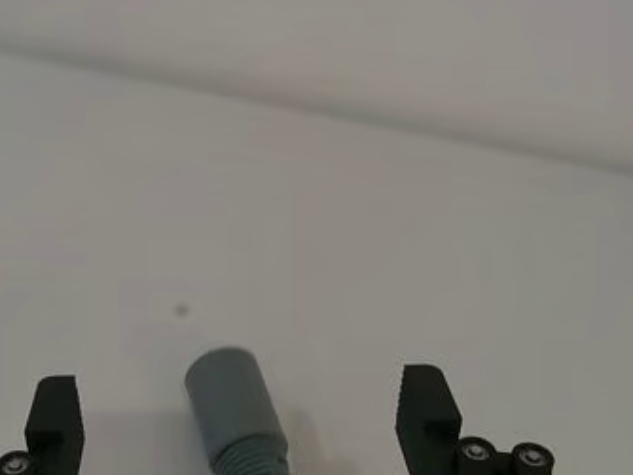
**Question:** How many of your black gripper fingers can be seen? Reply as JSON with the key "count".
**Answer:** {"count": 2}

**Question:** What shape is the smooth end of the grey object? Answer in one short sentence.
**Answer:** It is a cylinder.

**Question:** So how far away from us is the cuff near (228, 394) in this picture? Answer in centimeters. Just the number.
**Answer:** 24.6

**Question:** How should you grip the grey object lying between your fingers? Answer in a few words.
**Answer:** Gently, across its smooth sides.

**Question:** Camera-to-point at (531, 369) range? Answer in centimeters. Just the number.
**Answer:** 31.1

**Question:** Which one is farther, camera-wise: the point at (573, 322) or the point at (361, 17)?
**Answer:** point at (361, 17)

